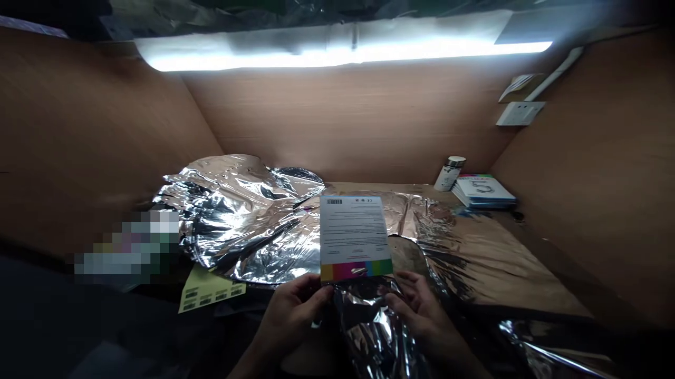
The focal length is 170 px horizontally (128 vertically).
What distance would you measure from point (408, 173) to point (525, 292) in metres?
0.576

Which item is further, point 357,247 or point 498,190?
point 498,190

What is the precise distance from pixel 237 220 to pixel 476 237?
73.1cm

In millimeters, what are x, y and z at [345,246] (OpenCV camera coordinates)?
(7, 144, 306)

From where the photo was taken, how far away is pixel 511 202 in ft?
1.917

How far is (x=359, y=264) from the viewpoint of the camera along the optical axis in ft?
0.981

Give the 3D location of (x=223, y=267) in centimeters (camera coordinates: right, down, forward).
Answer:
(-29.7, 26.6, 41.6)

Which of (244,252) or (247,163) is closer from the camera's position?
(244,252)

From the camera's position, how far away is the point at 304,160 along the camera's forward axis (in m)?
0.774

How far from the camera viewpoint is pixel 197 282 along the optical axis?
0.391 meters

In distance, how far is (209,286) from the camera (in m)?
0.381

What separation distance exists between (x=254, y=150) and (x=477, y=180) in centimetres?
95.5

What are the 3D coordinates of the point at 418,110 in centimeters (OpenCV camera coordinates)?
(28.0, -37.8, 60.2)

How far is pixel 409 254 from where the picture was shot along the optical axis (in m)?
0.448

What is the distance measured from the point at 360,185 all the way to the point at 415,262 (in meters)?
0.457

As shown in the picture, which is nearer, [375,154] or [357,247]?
[357,247]

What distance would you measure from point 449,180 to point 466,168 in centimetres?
12.4

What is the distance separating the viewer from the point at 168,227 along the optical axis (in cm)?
38.7

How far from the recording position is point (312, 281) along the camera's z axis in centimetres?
27.5

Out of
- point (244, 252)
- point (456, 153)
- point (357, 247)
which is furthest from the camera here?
point (456, 153)

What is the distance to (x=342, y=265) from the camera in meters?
0.292

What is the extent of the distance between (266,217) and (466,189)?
0.734 m

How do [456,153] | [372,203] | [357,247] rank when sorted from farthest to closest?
[456,153] > [372,203] > [357,247]
